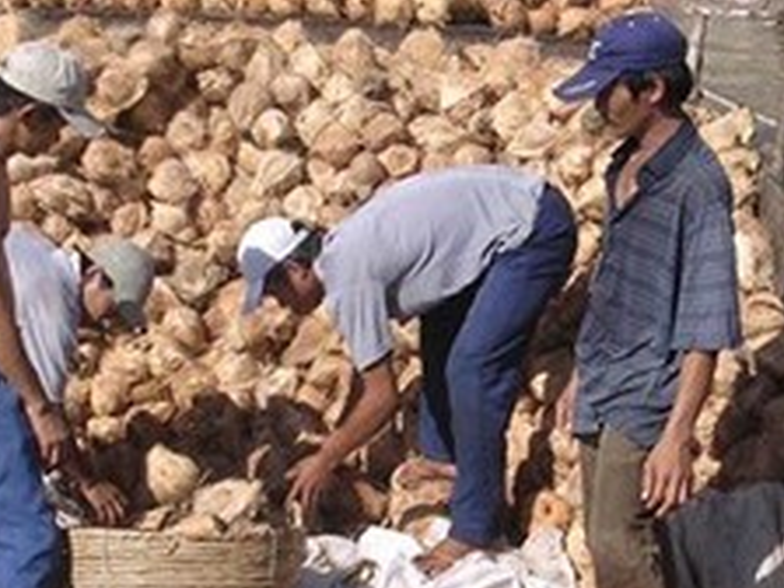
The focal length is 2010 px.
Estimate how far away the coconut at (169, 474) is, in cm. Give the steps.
Endpoints: (160, 443), (160, 505)
Physical size ~ 15.5 cm
Size in the image = 505 - 443 = 62 px
Depth = focal length * physical size / size in the image = 2010 * 15.5 / 62 = 502.5 cm
